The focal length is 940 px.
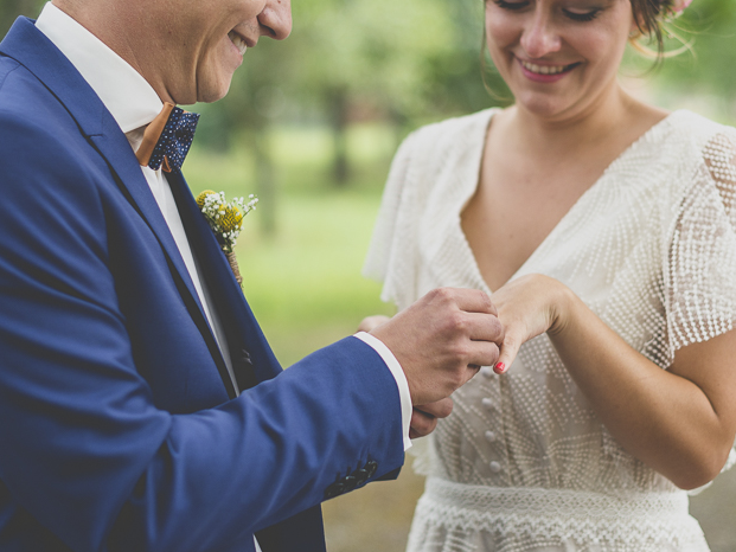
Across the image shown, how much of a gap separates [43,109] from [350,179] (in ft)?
89.0

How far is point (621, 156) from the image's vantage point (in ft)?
7.36

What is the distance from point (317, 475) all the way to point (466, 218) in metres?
1.22

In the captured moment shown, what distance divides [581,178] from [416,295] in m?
0.54

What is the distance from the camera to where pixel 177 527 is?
127 cm

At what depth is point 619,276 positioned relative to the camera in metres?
2.10

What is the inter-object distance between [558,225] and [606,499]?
0.64 m

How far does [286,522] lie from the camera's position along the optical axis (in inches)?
68.7

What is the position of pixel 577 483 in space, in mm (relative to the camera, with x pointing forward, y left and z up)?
(2155, -483, -478)

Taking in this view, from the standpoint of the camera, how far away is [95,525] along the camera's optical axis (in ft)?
4.10

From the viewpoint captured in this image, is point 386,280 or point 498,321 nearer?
point 498,321

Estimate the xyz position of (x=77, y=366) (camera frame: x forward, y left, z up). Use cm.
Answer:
(123, 37, -12)

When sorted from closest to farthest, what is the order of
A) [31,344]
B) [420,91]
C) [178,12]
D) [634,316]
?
[31,344], [178,12], [634,316], [420,91]

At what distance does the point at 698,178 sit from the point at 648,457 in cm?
63

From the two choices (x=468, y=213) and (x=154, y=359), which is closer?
(x=154, y=359)

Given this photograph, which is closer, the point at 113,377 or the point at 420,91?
the point at 113,377

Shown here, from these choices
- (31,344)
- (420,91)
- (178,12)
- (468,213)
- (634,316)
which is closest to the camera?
(31,344)

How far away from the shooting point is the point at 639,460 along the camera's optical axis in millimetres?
2129

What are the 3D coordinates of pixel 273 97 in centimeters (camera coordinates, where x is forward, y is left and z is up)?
(1654, 165, 313)

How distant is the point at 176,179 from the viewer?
1802 millimetres

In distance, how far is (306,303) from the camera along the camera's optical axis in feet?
40.1

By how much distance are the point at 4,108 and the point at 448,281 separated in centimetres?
126

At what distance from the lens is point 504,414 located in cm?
219
